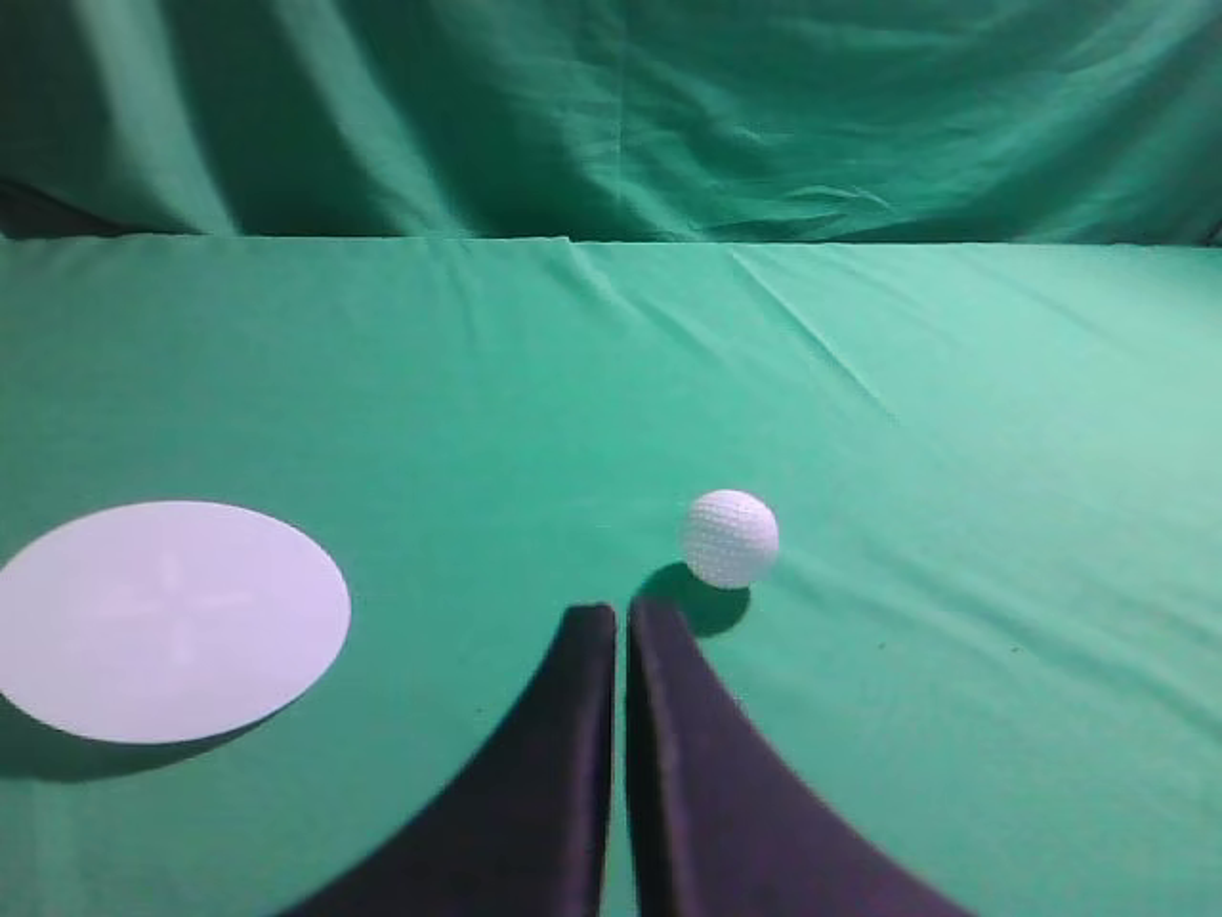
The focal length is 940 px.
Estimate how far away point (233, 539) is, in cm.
37.2
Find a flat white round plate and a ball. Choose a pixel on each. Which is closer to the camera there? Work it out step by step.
Flat white round plate: at (168, 618), depth ≈ 33.3 cm
Ball: at (732, 537), depth ≈ 36.8 cm
Compare the depths: 33.3 < 36.8
Closer to the camera: flat white round plate
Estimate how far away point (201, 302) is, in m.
0.574
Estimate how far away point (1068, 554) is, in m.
0.433
